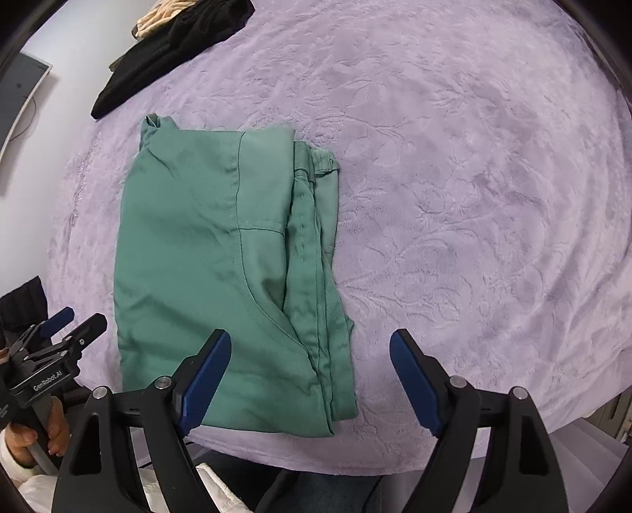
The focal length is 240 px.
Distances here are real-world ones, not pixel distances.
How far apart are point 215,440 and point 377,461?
0.184m

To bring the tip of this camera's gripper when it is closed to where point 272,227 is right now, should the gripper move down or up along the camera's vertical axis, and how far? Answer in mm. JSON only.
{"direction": "up", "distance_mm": 70}

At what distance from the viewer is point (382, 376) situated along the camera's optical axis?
0.630 ft

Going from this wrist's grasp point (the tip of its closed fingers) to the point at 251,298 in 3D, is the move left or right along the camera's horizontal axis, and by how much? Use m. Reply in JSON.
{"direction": "left", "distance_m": 0.050}

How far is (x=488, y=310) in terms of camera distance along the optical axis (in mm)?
179

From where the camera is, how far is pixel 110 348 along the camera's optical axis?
26.5cm

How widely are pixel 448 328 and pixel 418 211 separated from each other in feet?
0.359

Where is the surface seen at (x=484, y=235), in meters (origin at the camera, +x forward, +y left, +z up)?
(0.186, -0.163, 0.031)

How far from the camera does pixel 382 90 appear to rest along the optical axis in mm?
221

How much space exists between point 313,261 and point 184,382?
139 millimetres

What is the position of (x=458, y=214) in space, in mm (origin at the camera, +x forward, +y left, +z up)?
(196, -139, 52)

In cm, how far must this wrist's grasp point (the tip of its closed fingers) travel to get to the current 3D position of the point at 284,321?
6.0

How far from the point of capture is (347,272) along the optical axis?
215mm

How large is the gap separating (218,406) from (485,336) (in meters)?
0.254

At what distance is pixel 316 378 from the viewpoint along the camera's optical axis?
17.5 centimetres

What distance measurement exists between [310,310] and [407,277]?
90mm

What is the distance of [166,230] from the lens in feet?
0.677

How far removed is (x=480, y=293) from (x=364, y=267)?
0.372ft

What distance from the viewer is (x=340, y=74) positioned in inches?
9.16

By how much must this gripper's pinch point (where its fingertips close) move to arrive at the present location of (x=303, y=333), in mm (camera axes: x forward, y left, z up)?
(56, 7, -13)

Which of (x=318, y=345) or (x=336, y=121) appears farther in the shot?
(x=336, y=121)

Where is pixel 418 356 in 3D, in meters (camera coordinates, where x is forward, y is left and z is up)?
(0.086, -0.042, -0.035)

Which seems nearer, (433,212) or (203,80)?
(433,212)

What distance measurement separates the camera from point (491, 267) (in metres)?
0.182

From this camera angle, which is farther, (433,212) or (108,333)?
(108,333)
